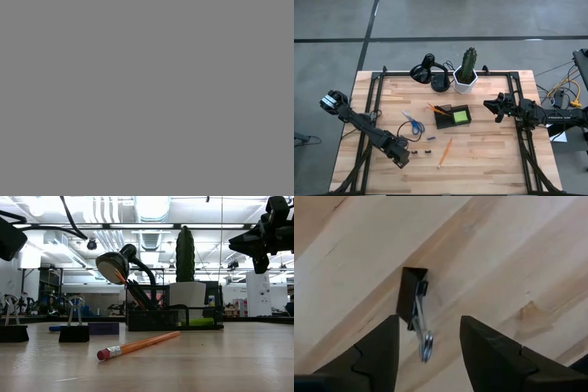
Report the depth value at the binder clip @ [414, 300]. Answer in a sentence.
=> The picture puts the binder clip @ [414, 300] at a depth of 13.7 cm.
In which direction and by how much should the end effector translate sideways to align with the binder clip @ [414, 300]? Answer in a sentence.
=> Taken left-right from the claw, the binder clip @ [414, 300] is located 0.7 cm to the left.
